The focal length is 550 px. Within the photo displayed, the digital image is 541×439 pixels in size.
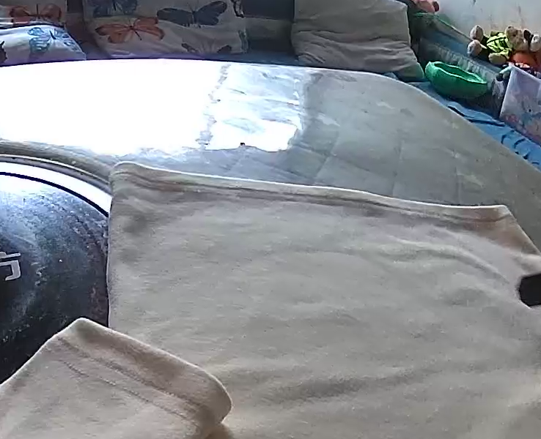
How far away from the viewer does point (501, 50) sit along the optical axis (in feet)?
7.050

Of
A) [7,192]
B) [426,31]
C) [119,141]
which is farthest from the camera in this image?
[426,31]

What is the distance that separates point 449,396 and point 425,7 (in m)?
2.569

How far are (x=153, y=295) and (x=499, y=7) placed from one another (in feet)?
8.368

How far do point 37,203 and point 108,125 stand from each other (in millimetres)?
118

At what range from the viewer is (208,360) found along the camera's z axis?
20.2 centimetres

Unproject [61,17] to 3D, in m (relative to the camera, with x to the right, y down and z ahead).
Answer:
(-0.667, -0.712, 1.651)

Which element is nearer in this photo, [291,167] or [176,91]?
[291,167]

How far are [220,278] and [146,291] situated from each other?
1.39 inches

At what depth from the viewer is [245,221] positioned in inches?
11.62

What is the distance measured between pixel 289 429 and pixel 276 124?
0.313 meters

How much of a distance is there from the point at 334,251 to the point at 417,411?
107 millimetres

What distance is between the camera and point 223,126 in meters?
0.425

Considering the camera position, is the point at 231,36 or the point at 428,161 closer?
the point at 428,161

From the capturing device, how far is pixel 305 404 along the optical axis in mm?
193

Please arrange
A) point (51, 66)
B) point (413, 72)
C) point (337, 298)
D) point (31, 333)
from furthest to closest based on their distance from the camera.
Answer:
1. point (413, 72)
2. point (51, 66)
3. point (337, 298)
4. point (31, 333)

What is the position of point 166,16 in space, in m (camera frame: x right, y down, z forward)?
(-0.346, -0.723, 1.793)

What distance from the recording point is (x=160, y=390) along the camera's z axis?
0.550ft

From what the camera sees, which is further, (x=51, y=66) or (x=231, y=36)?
(x=231, y=36)

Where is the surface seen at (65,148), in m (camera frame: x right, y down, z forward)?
(-0.133, -0.053, 0.346)

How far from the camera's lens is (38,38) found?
1468 mm

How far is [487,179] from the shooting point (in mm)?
479

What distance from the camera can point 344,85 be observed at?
2.062ft
